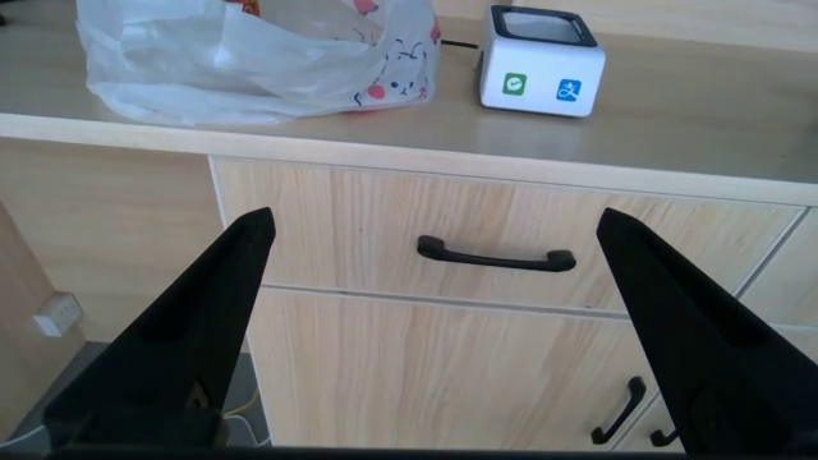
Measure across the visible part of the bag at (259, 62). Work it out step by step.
Physical size ≈ 25.6 cm
Endpoints: (87, 62), (437, 62)
Size in pixels = 437 - 87 = 350 px
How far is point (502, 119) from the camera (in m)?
0.332
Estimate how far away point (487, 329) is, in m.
0.423
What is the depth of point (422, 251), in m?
0.342
